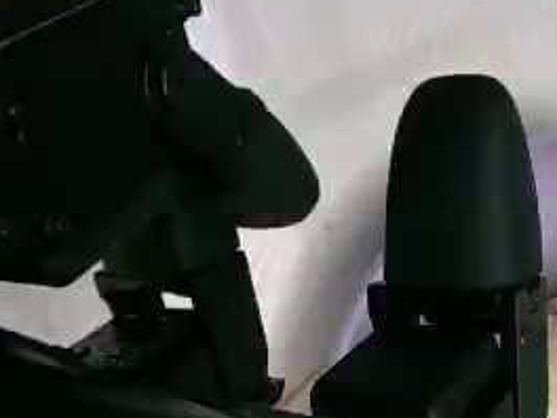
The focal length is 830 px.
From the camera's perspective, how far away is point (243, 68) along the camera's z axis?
0.873 feet

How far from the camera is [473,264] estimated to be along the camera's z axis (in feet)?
0.368

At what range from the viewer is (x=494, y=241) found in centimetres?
11.2

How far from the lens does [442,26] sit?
0.960ft

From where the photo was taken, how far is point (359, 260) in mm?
299

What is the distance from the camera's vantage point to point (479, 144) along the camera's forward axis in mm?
116

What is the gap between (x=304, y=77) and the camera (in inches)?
10.86

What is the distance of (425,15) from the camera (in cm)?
29.0
